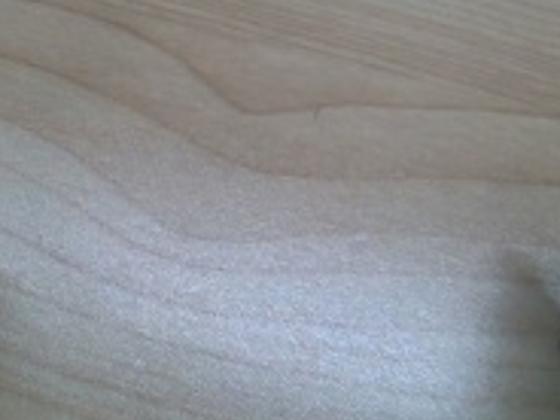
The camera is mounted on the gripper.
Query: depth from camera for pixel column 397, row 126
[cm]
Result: 11.7 cm
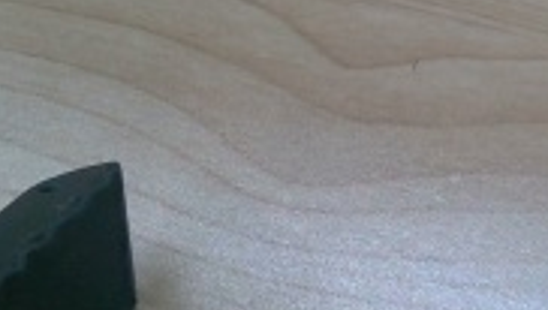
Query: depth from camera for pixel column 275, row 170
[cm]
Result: 11.3 cm
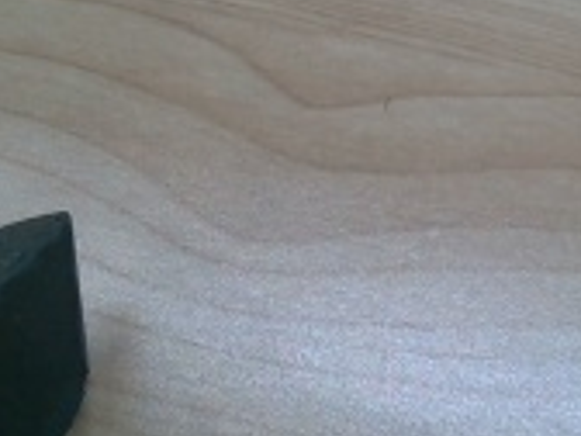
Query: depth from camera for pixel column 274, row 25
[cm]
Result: 13.0 cm
